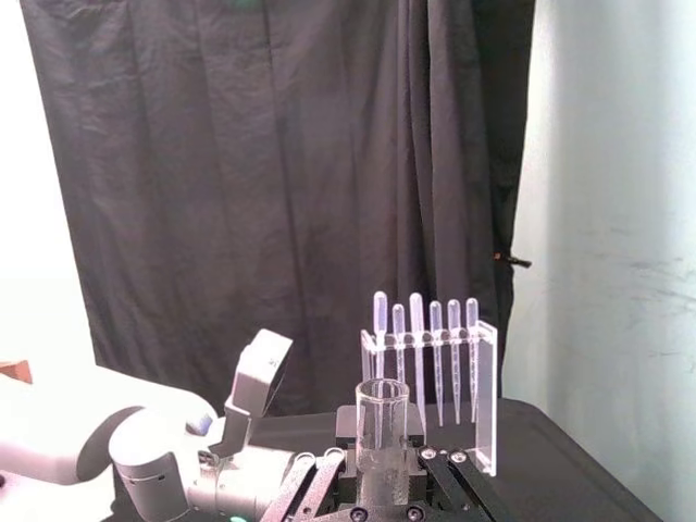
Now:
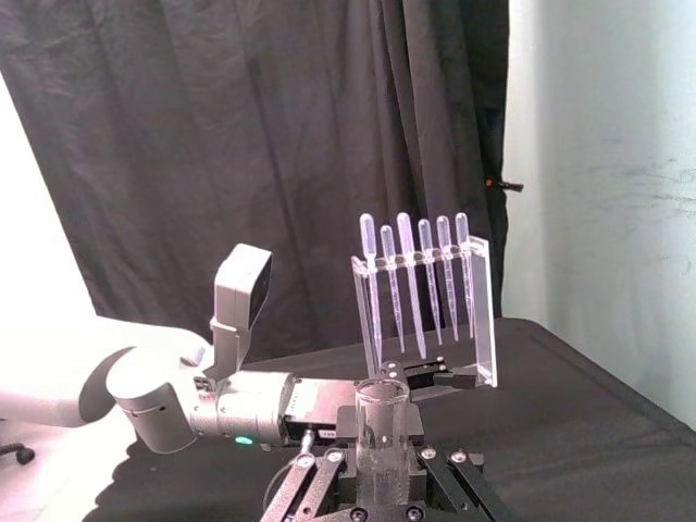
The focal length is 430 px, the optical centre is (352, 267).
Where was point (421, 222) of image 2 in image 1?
[432, 304]
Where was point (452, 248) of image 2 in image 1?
[461, 331]
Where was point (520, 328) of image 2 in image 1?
[521, 413]
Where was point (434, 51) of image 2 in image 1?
[456, 133]
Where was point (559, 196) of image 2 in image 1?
[566, 276]
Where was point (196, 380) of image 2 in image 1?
[200, 453]
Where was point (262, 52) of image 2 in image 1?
[291, 113]
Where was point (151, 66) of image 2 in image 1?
[185, 114]
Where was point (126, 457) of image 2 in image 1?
[110, 513]
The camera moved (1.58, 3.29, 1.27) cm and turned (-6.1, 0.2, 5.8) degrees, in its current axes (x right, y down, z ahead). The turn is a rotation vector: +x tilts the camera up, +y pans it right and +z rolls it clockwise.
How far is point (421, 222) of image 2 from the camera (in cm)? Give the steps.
Match in image 1: (432, 304)
Lens distortion: small
With the camera's turn undone = (432, 304) rotated by (6.1, -0.2, -5.8) degrees = (431, 250)
Disparity in y = 250 - 222 = 28 px
Pixels from centre = 250 - 267 = -17 px
Depth = (focal length * move down - pixels from centre * move ahead) / disparity = (430 * 3.29 - (-17) * 1.27) / 28 = (1414.7 - (-21.59)) / 28 = 1436.29 / 28 = 51.3 cm
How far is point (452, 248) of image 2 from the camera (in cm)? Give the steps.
Match in image 1: (461, 331)
Lens distortion: small
With the camera's turn undone = (461, 331) rotated by (6.1, -0.2, -5.8) degrees = (462, 274)
Disparity in y = 274 - 248 = 26 px
Pixels from centre = 274 - 267 = 7 px
Depth = (focal length * move down - pixels from centre * move ahead) / disparity = (430 * 3.29 - 7 * 1.27) / 26 = (1414.7 - 8.89) / 26 = 1405.81 / 26 = 54.1 cm
